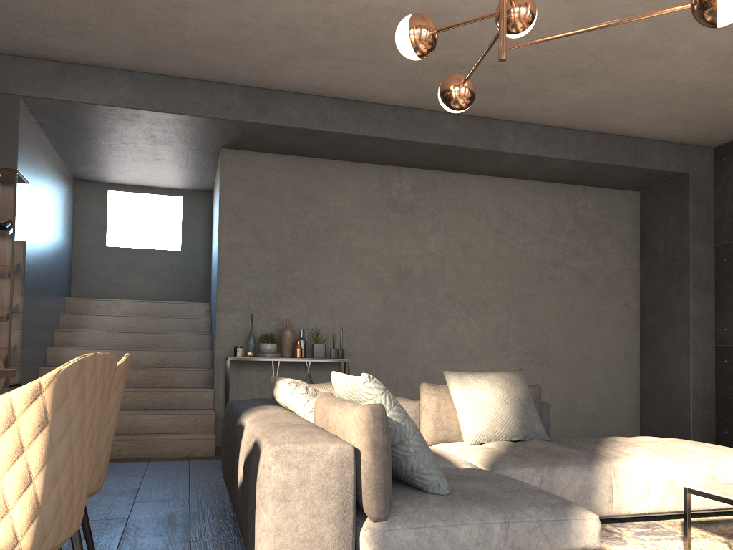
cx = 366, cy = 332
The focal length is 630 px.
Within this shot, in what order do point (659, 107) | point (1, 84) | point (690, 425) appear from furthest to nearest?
point (690, 425) → point (659, 107) → point (1, 84)

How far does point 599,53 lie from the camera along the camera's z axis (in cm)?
456

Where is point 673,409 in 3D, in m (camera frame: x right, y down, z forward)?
(3.18, 0.79, 6.53)

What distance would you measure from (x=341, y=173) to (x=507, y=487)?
450 centimetres

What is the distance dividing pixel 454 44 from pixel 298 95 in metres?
1.47

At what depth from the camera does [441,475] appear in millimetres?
2142

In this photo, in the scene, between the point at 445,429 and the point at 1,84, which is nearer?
the point at 445,429

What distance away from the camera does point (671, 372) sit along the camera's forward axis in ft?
21.6

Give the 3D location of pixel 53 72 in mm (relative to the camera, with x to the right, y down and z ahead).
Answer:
(-2384, -1980, 4811)

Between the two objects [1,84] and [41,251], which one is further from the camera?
[41,251]

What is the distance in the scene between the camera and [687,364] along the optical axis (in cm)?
637

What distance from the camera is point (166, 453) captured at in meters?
5.09

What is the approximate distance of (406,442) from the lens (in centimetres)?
211

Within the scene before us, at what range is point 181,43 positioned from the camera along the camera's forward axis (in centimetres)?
452

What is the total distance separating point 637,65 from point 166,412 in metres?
4.63

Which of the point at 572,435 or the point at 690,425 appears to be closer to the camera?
the point at 690,425

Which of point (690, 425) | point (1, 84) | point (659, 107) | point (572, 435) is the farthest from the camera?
point (572, 435)

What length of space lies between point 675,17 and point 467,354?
343 cm

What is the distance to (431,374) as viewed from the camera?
6362mm

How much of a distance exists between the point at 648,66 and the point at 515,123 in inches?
53.0

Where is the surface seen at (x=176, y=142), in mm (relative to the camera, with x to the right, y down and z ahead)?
(-1722, -1729, 5729)

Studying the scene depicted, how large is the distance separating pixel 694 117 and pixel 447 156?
2240mm

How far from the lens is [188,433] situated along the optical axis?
5.38m
